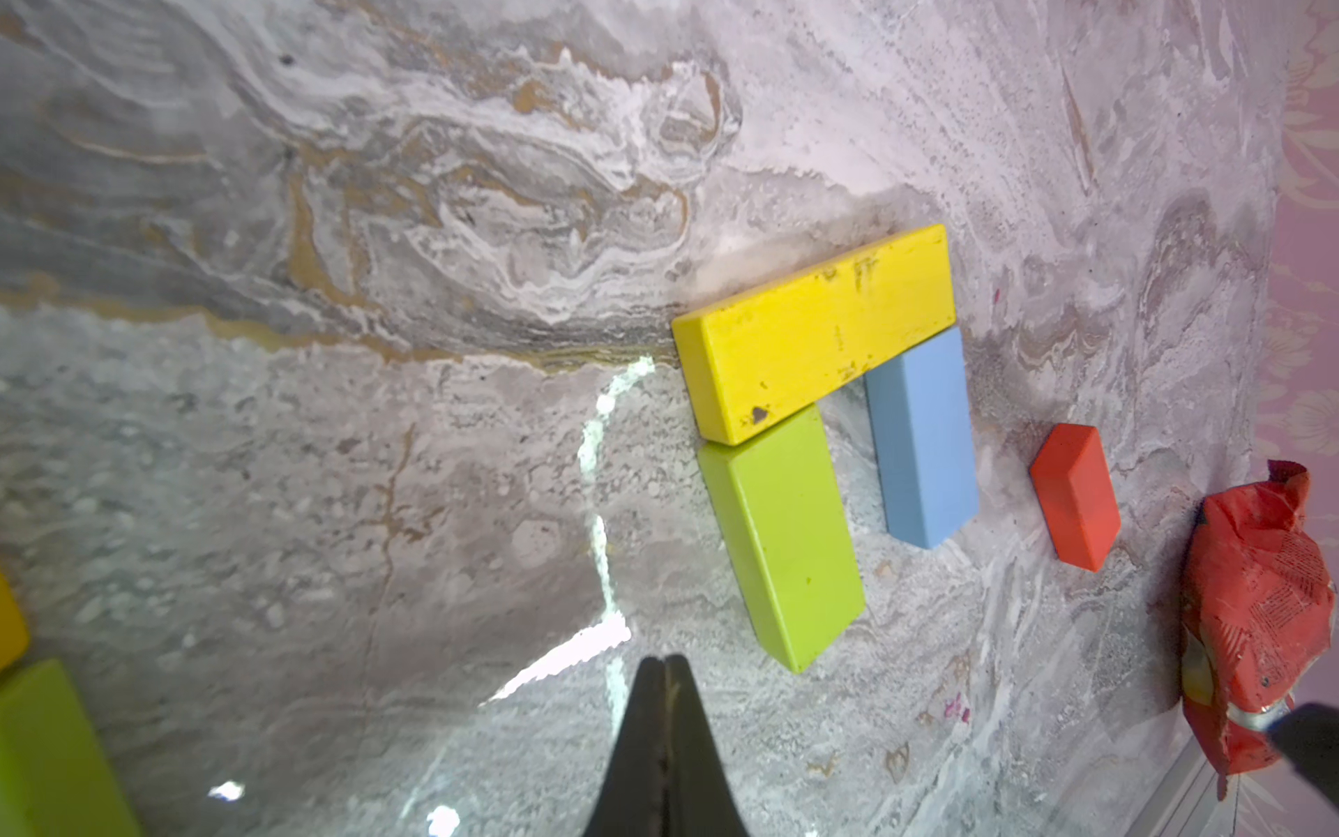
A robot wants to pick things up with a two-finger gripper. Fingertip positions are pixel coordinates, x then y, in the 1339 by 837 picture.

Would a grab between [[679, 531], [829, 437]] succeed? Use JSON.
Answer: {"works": true}

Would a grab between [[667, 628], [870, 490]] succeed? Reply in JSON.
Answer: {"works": true}

